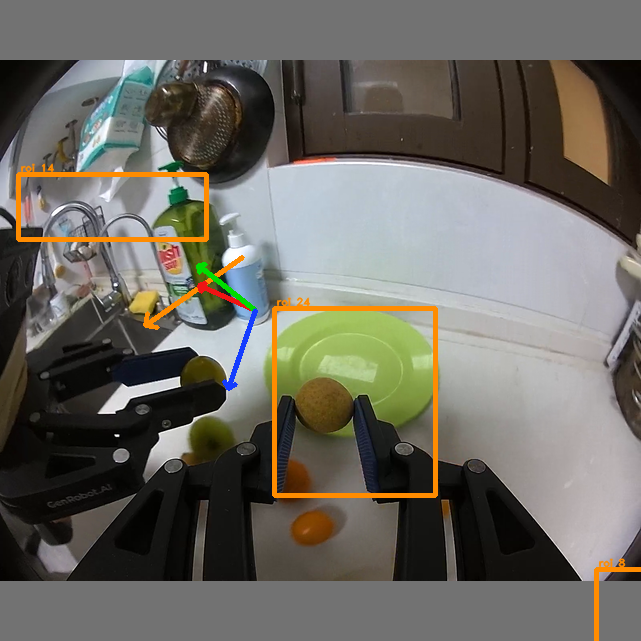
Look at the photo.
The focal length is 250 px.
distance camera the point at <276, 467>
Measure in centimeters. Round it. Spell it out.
seven centimetres
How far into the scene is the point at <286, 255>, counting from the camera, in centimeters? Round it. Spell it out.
forty-one centimetres
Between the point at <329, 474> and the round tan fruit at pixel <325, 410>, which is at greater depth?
the point at <329, 474>
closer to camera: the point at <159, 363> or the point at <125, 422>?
the point at <125, 422>
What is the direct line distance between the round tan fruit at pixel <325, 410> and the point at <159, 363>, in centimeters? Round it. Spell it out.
ten centimetres
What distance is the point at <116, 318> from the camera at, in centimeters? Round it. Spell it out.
fifty-two centimetres
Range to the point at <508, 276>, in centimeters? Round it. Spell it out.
twenty-nine centimetres
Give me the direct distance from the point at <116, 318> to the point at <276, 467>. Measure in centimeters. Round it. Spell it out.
seventy-four centimetres
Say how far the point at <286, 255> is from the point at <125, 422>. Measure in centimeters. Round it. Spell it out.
thirty-eight centimetres
